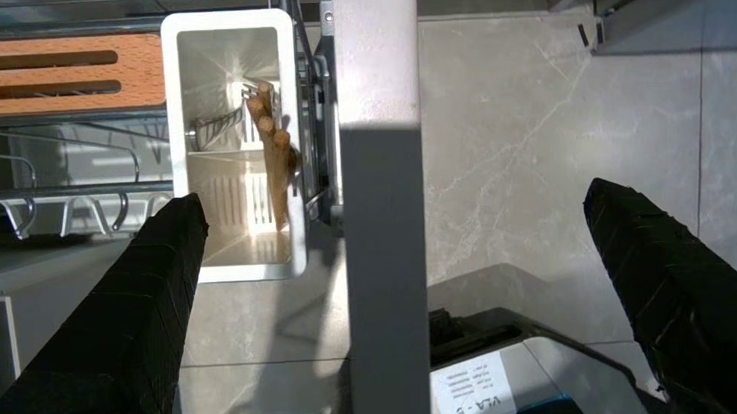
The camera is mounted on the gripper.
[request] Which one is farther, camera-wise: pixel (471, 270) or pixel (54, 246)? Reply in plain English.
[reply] The more distant is pixel (471, 270).
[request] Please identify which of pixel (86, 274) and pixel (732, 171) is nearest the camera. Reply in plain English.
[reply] Pixel (86, 274) is closer to the camera.
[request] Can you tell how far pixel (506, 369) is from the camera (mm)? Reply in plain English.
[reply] Roughly 640 mm from the viewpoint.
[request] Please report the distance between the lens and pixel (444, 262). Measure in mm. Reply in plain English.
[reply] Its depth is about 879 mm.
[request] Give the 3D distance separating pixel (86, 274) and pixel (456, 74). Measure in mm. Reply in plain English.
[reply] Just about 651 mm.
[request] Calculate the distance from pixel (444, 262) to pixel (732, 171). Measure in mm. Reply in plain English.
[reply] They're about 539 mm apart.
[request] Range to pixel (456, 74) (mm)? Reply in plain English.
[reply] Close to 854 mm.
